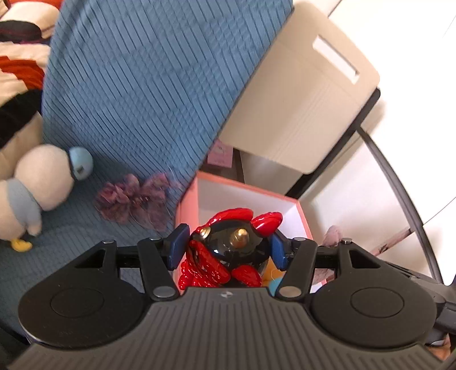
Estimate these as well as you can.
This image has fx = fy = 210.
Operator: If this image were split down the middle into two tiles, which tile would lack the part of the blue textured fabric cushion at (x=144, y=81), right or left?
Robot: Right
Operator: If a hook dragged the blue textured fabric cushion at (x=144, y=81) horizontally until it reached the nearer side edge of the picture, would it move left or right?
Robot: Left
